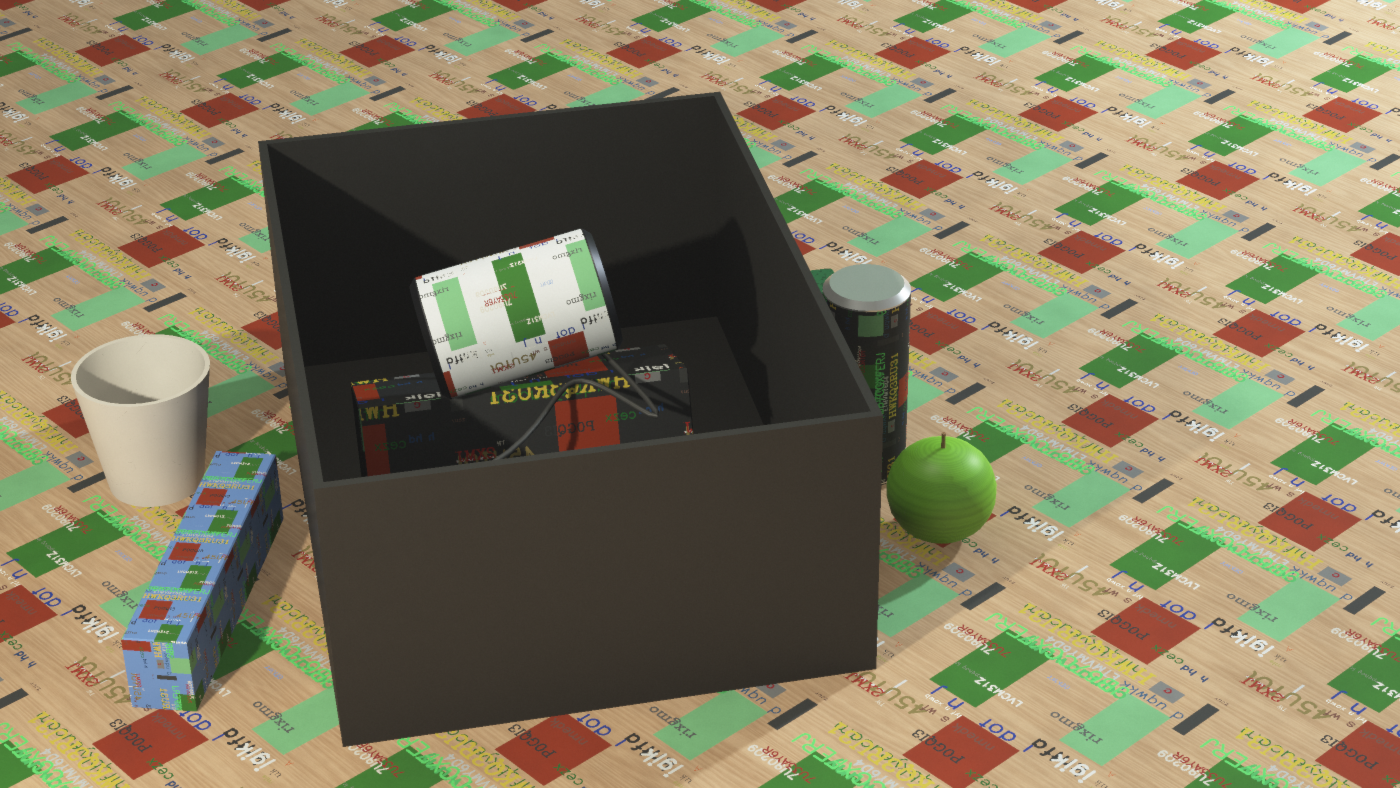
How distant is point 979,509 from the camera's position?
156.6 cm

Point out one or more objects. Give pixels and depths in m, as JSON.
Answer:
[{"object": "cup", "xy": [148, 434], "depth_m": 1.601}]

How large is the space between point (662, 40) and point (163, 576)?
0.854m

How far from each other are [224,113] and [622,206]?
482mm

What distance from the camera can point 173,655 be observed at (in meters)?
1.449

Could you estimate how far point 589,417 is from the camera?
5.177 feet

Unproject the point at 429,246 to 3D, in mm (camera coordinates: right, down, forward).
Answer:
(-177, -97, 1742)

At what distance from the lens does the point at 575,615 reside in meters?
1.429

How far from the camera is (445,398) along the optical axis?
155.9cm

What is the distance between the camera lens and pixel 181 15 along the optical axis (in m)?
2.258

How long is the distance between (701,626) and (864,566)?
0.095 m

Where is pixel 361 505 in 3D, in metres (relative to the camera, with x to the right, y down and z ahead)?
(-0.174, 0.057, 1.363)

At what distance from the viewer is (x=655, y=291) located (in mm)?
1797

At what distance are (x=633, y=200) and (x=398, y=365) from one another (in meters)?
0.192

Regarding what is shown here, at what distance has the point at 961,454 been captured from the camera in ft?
5.147

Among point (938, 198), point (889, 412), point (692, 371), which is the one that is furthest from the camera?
point (938, 198)

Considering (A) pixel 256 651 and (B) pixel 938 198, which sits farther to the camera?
(B) pixel 938 198

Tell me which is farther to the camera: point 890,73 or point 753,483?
point 890,73
